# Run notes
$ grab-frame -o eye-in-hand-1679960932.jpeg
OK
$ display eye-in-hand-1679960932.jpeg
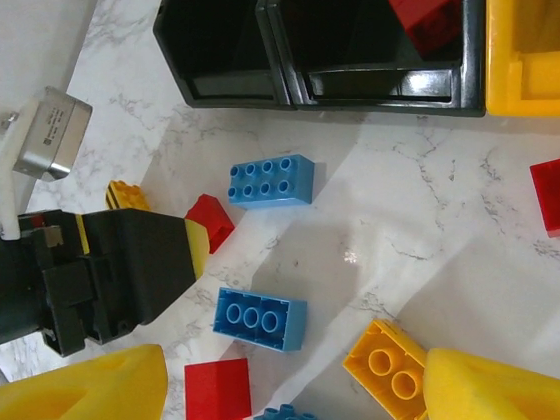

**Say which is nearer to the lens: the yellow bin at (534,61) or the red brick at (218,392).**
yellow bin

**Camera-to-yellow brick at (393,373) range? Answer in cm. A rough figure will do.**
20

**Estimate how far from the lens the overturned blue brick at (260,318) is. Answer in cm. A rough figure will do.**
26

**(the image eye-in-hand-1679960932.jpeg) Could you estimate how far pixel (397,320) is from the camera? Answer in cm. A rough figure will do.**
22

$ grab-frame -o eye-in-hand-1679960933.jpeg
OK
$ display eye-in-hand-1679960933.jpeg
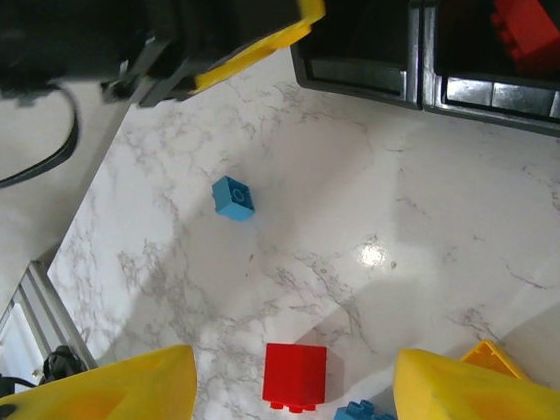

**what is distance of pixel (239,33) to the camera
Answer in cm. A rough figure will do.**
15

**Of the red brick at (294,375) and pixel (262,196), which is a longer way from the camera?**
pixel (262,196)

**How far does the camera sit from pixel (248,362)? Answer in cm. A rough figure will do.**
32

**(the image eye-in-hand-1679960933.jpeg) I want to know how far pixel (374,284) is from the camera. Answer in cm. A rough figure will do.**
28

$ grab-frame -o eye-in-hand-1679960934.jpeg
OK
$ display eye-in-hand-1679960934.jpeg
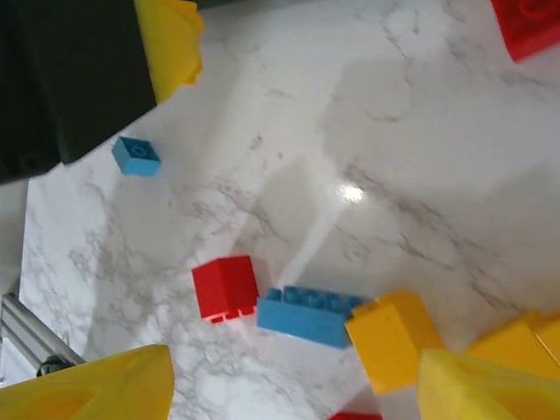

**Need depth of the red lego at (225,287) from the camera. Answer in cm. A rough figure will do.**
27

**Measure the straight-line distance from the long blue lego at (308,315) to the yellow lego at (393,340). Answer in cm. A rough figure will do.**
5

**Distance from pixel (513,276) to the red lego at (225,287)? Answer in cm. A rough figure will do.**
17

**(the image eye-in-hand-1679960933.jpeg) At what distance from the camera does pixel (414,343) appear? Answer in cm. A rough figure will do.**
25

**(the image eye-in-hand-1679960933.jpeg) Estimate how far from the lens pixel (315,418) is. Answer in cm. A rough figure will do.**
27

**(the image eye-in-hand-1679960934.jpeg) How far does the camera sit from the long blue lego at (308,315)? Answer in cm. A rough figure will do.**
22

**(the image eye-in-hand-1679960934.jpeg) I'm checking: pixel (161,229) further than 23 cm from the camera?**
Yes.

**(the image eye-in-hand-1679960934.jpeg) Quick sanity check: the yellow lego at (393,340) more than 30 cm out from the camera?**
No.

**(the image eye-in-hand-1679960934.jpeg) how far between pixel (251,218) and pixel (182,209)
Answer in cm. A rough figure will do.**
9

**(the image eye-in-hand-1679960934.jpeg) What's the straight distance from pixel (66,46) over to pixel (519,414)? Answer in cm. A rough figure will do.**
15

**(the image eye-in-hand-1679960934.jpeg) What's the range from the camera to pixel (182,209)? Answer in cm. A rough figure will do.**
35

